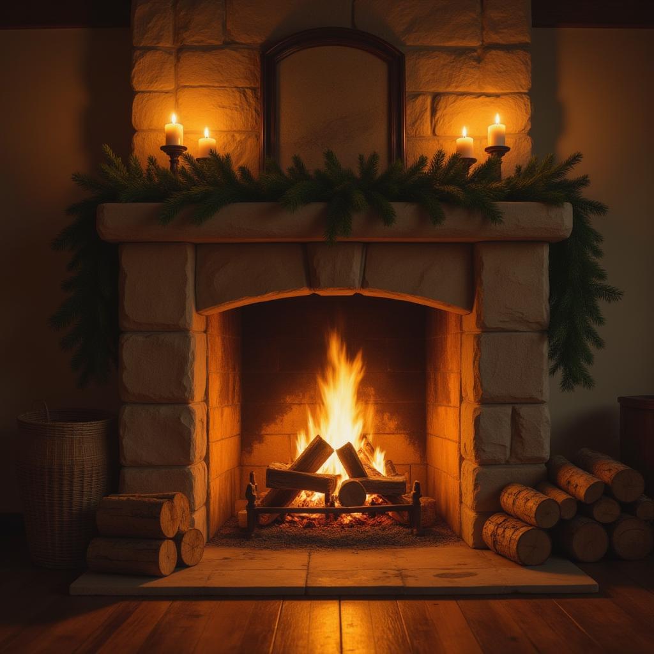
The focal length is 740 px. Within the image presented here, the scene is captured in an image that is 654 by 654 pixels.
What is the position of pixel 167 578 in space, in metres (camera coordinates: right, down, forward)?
(-0.55, 0.87, 2.56)

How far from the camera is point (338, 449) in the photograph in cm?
334

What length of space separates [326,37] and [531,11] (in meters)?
0.96

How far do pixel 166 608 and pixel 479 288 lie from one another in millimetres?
1626

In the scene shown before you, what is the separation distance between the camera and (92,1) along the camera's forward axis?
3.52 m

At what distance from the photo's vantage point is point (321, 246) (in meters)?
2.88

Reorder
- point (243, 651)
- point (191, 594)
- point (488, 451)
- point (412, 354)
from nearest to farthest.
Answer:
point (243, 651), point (191, 594), point (488, 451), point (412, 354)

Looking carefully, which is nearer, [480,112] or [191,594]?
[191,594]

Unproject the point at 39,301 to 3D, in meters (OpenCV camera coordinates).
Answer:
(-1.37, -0.12, 3.53)

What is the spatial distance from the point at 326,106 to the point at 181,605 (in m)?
2.07

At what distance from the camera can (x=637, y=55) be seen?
3578 millimetres

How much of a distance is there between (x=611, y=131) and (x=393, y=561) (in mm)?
2281

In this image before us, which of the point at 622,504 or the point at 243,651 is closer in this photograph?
the point at 243,651

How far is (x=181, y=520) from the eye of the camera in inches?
106

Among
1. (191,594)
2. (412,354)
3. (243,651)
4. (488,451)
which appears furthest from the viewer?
(412,354)

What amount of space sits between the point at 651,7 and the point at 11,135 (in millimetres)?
3132

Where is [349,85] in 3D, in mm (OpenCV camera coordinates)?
(98, -1047, 3203)

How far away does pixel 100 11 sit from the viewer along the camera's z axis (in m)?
3.52

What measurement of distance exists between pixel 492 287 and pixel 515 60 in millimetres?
1053

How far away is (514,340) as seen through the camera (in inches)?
115

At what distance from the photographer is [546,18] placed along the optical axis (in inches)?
140

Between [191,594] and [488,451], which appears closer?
[191,594]

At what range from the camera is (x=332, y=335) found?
3682 millimetres
